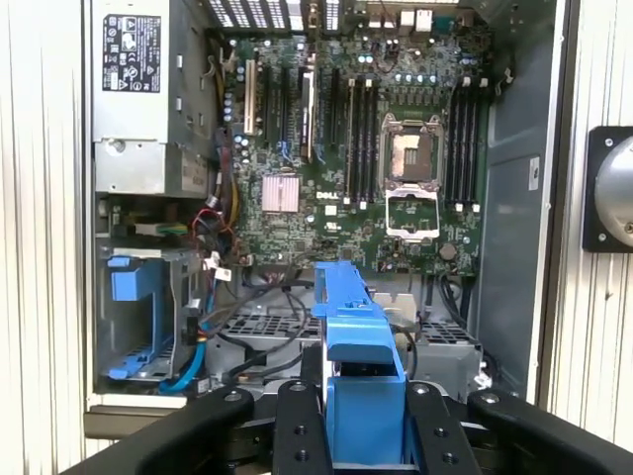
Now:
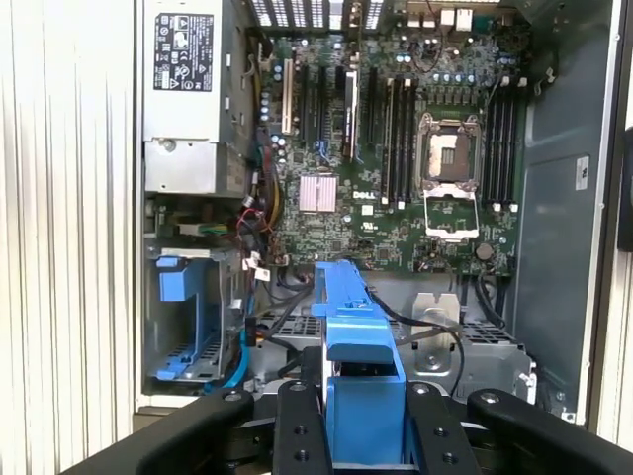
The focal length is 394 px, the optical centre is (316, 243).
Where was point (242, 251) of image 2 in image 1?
[202, 251]
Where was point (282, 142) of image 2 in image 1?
[245, 142]
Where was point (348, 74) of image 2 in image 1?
[305, 75]
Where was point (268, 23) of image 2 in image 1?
[229, 24]
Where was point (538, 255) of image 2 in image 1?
[498, 255]
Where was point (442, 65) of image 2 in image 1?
[404, 66]
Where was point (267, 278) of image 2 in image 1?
[228, 278]
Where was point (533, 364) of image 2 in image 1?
[483, 364]
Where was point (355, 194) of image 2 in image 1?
[318, 194]
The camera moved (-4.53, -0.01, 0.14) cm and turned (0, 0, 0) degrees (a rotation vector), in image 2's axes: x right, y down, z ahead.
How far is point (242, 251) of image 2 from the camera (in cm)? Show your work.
Same point in image 1: (202, 251)
Lens distortion: small
Without the rotation = (202, 251) rotated by (0, 0, 0) degrees = (202, 251)
Disparity in x = 202 - 242 = -40 px
Pixels from centre = 202 - 316 = -114 px
Depth = (focal length × move right - pixels from centre × move ahead) / disparity = (394 × (-4.53) - (-114) × 0.14) / (-40) = (-1784.82 - (-15.96)) / (-40) = -1768.86 / (-40) = 44.2 cm
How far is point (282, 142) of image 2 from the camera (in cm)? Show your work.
Same point in image 1: (245, 142)
Lens distortion: small
Without the rotation = (245, 142) rotated by (0, 0, 0) degrees = (245, 142)
Disparity in x = 245 - 282 = -37 px
Pixels from centre = 245 - 316 = -71 px
Depth = (focal length × move right - pixels from centre × move ahead) / disparity = (394 × (-4.53) - (-71) × 0.14) / (-37) = (-1784.82 - (-9.94)) / (-37) = -1774.88 / (-37) = 48.0 cm
